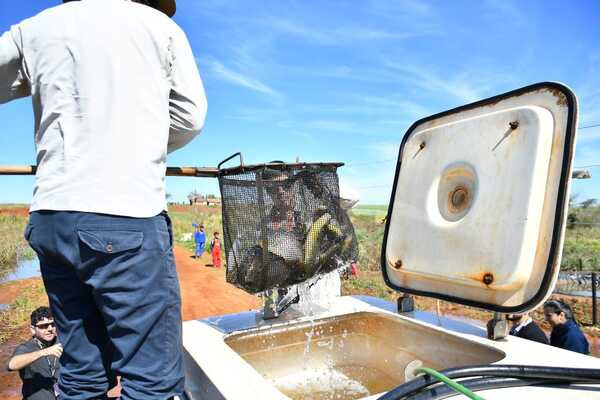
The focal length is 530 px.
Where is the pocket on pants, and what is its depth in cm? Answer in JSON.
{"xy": [110, 240], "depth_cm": 129.7}
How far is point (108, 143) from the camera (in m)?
1.336
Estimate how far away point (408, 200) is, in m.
2.169
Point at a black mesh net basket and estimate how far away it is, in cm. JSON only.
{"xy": [283, 224], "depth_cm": 207.6}
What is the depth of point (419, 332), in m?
2.062
